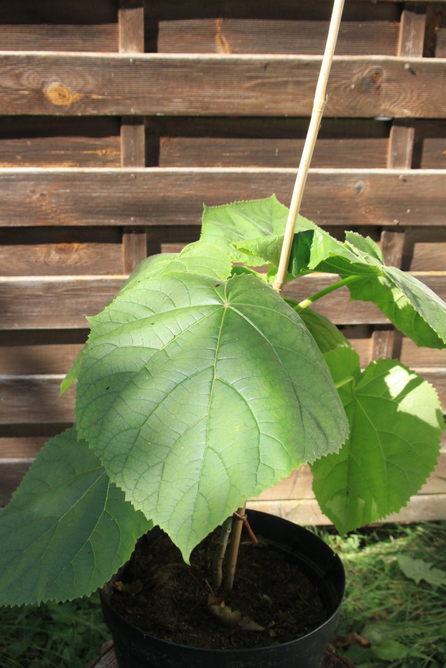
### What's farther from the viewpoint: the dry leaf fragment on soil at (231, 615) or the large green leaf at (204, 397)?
The dry leaf fragment on soil.

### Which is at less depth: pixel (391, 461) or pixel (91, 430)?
Pixel (91, 430).

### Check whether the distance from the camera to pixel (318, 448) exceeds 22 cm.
Yes.

